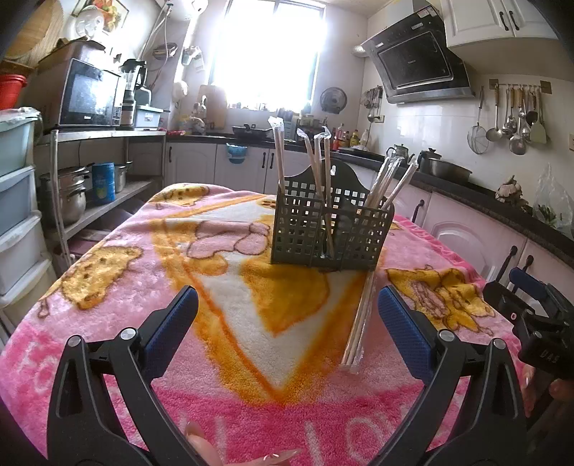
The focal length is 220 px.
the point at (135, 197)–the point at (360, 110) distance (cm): 229.8
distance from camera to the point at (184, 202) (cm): 53.0
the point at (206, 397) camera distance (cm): 12.5
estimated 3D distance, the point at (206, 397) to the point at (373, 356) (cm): 16.0
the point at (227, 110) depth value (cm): 196.4
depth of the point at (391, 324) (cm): 9.0
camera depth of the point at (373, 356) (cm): 18.3
